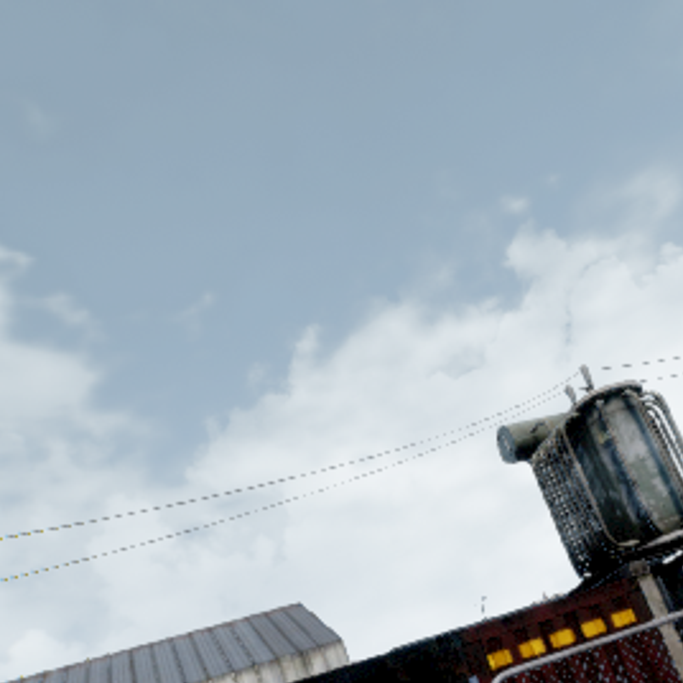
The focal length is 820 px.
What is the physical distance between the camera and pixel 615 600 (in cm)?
965

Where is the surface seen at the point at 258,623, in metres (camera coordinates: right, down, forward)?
(-6.05, 21.98, 60.54)

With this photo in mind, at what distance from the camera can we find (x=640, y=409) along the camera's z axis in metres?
13.1

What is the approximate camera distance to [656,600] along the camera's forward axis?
11462mm

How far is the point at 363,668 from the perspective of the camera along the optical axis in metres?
8.77

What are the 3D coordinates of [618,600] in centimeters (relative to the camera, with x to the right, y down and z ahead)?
(356, 338, 966)

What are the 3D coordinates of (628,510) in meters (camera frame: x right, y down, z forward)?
(4.83, 2.94, 12.85)

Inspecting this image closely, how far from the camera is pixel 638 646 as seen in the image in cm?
935

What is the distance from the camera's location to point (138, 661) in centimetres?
5687

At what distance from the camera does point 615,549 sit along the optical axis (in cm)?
1266

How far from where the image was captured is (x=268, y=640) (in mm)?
55218

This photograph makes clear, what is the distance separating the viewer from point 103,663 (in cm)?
5814
